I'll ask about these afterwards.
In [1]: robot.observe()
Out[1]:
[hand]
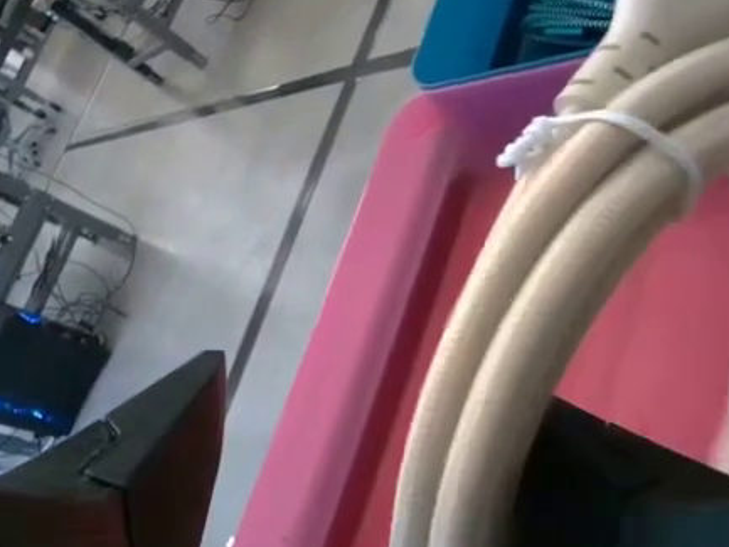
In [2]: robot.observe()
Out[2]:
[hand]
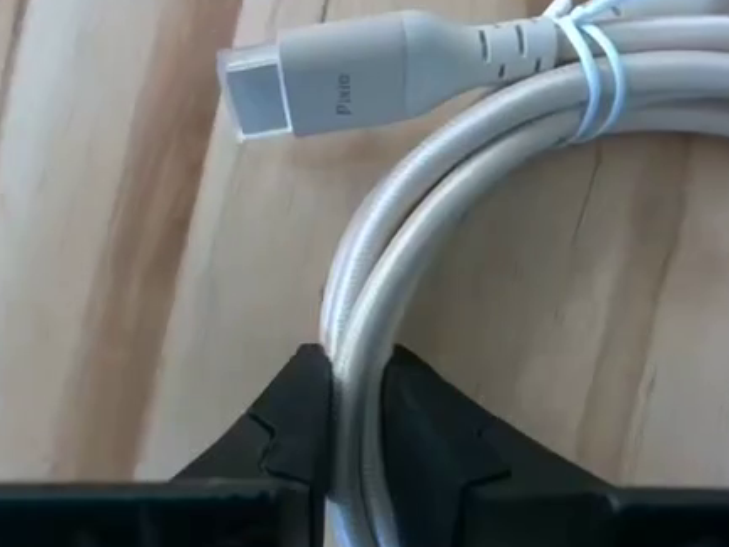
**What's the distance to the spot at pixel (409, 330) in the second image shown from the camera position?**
12 cm.

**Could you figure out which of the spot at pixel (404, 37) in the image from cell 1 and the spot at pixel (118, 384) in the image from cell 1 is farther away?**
The spot at pixel (118, 384) in the image from cell 1.

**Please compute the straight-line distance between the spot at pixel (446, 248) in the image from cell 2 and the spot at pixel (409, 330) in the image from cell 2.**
2 cm.

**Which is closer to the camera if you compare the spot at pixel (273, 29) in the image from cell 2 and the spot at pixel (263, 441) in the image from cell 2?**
The spot at pixel (263, 441) in the image from cell 2.

